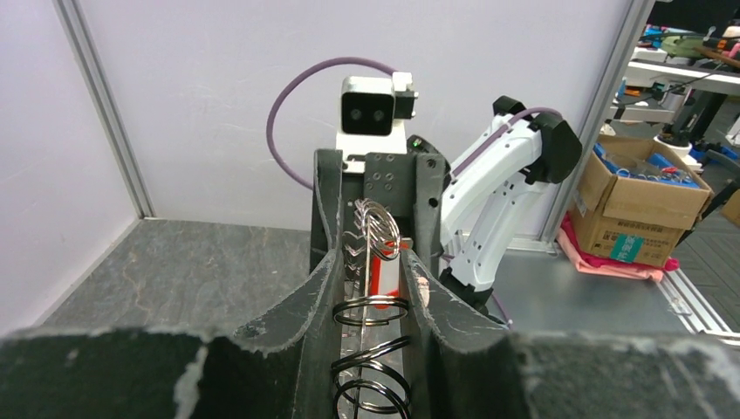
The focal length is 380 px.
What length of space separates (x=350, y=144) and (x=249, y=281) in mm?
577

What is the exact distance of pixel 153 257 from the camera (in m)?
0.821

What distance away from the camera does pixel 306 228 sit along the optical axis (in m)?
0.967

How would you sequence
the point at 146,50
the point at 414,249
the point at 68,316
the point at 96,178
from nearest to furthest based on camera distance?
the point at 414,249 → the point at 68,316 → the point at 146,50 → the point at 96,178

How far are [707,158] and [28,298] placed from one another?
382.6 cm

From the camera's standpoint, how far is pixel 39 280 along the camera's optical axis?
0.696 meters

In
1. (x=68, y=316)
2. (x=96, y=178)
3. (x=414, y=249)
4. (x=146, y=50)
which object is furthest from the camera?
(x=96, y=178)

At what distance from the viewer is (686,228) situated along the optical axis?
0.746 m

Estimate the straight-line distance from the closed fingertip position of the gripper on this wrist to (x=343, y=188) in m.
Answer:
0.132

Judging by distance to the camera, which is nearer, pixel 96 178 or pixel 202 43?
pixel 202 43

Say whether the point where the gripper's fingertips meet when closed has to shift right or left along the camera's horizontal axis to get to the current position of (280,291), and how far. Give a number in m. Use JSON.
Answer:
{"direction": "left", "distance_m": 0.192}

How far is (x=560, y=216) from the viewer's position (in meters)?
0.885

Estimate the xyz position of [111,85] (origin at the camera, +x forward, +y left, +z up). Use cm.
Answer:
(78.8, 55.9, 26.3)

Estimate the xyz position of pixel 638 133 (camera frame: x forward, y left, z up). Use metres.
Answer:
(0.910, -0.639, 0.187)

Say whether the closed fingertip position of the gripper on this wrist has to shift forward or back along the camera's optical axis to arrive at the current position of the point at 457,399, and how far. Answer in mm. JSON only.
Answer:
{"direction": "back", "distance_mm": 96}

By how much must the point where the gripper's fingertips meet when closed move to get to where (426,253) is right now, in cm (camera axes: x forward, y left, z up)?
(9.4, -3.4, -0.9)

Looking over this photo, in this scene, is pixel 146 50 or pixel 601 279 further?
pixel 601 279

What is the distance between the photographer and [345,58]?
724mm

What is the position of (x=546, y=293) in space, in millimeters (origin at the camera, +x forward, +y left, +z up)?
(790, -359, -175)

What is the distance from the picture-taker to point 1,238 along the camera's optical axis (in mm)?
623

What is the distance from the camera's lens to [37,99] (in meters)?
0.661

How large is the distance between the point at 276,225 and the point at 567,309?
698 millimetres

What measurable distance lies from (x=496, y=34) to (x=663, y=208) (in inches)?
18.59

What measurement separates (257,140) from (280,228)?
242 millimetres

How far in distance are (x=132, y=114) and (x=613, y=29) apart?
0.983m

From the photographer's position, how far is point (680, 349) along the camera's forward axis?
3.2cm
